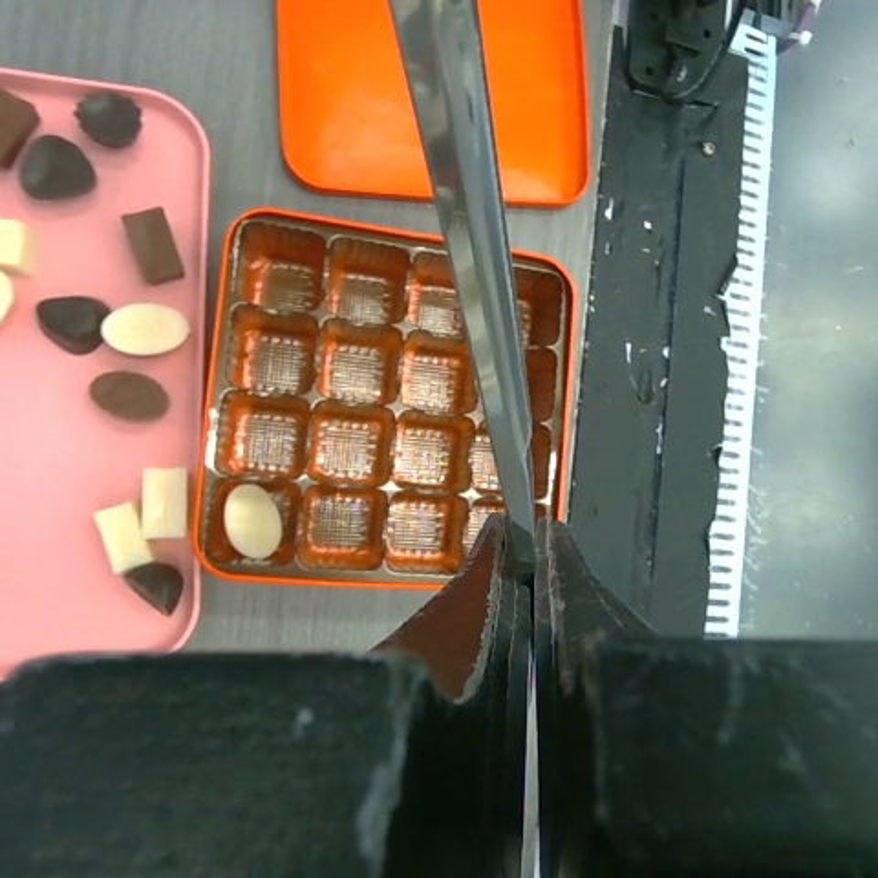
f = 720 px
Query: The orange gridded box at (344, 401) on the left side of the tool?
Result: yes
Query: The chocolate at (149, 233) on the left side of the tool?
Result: yes
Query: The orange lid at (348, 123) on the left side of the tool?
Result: yes
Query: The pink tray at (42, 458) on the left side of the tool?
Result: yes
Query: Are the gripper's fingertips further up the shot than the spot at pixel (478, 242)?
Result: No.
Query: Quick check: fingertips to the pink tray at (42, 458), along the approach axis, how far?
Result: Roughly 14.6 cm ahead of the tips.
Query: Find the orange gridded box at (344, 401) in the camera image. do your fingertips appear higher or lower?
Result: In the camera image, the fingertips appear lower than the orange gridded box at (344, 401).
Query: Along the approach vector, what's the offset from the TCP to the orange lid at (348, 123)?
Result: 33.1 cm forward.
